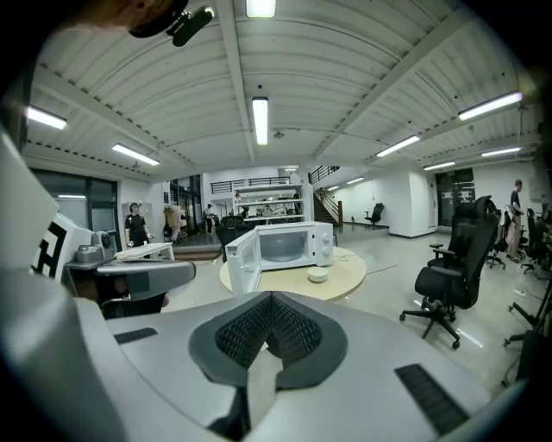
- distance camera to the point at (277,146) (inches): 125.5
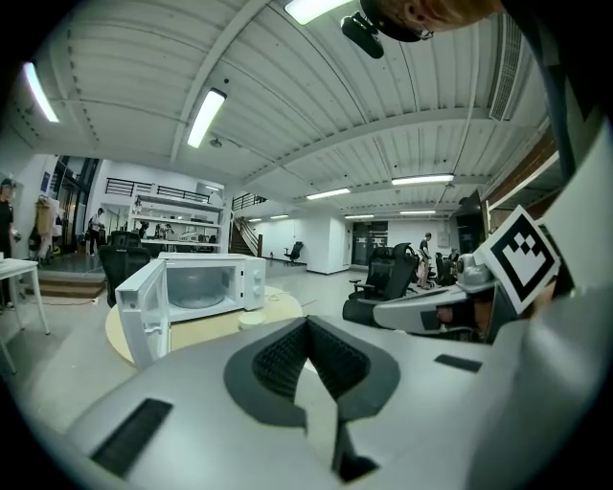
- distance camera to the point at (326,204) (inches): 217.1
